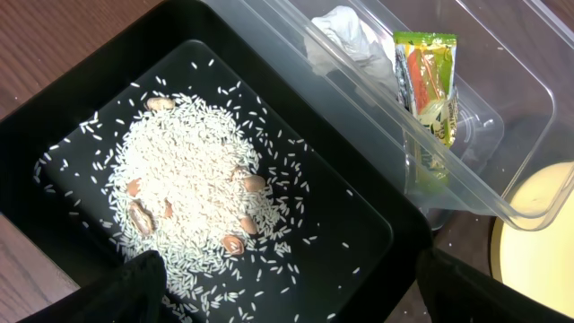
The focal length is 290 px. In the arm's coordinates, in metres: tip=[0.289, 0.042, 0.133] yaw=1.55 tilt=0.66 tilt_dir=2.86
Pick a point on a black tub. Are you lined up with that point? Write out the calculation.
Black tub: pixel (54, 117)
Spot straight below the gripper: (252, 235)
Gap right in the picture: about -0.144 m
Gap up in the picture: about 0.081 m
Picture right, in the arm's axes = (cos(yaw), sin(yaw)) = (cos(1.55), sin(1.55)) = (0.021, 1.000)
Picture up, in the arm's axes = (-sin(yaw), cos(yaw)) = (-1.000, 0.021)
Move = gap right * picture right + gap up * picture up = -0.144 * (0.021, 1.000) + 0.081 * (-1.000, 0.021) = (-0.084, -0.142) m
Target = tip + move = (0.289, 0.042) + (-0.084, -0.142) = (0.205, -0.100) m
Distance to move = sqrt((-0.084)^2 + (-0.142)^2) = 0.165 m
Lined up (within 0.02 m)? 0.165 >= 0.02, so no
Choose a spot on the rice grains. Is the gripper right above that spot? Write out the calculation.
Rice grains: pixel (194, 179)
Spot straight below the gripper: (252, 235)
Gap right in the picture: about -0.047 m
Gap up in the picture: about 0.042 m
Picture right, in the arm's axes = (cos(yaw), sin(yaw)) = (cos(1.55), sin(1.55)) = (0.021, 1.000)
Picture up, in the arm's axes = (-sin(yaw), cos(yaw)) = (-1.000, 0.021)
Move = gap right * picture right + gap up * picture up = -0.047 * (0.021, 1.000) + 0.042 * (-1.000, 0.021) = (-0.043, -0.046) m
Target = tip + move = (0.289, 0.042) + (-0.043, -0.046) = (0.246, -0.004) m
Distance to move = sqrt((-0.043)^2 + (-0.046)^2) = 0.063 m
Lined up (within 0.02 m)? 0.063 >= 0.02, so no
